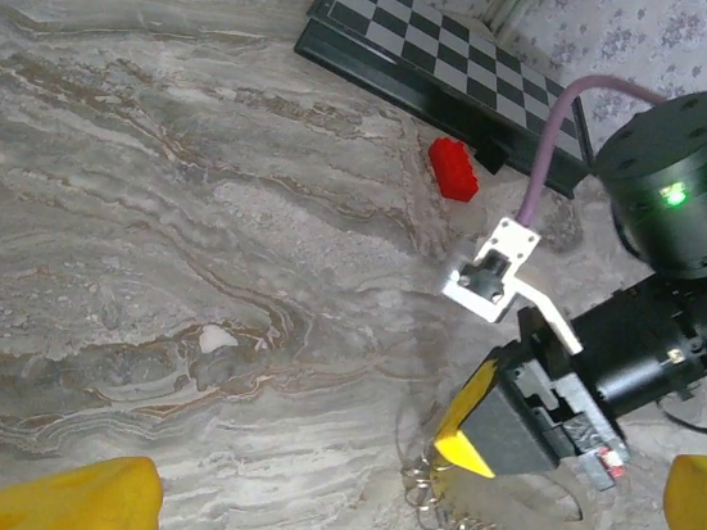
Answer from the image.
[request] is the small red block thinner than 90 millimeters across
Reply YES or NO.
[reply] YES.
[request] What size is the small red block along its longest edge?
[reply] 70 millimeters.
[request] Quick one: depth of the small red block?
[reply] 480 millimeters.
